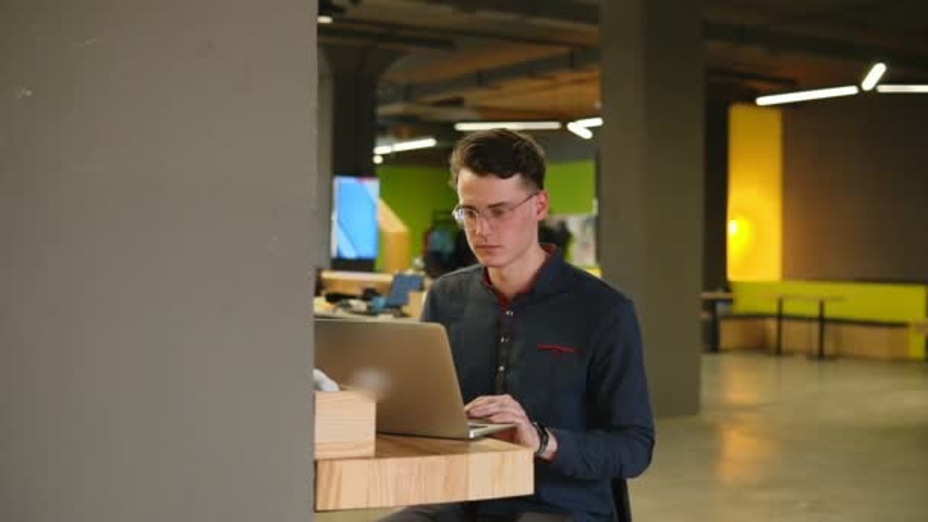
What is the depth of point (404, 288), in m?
8.727
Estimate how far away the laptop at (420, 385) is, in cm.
217.2
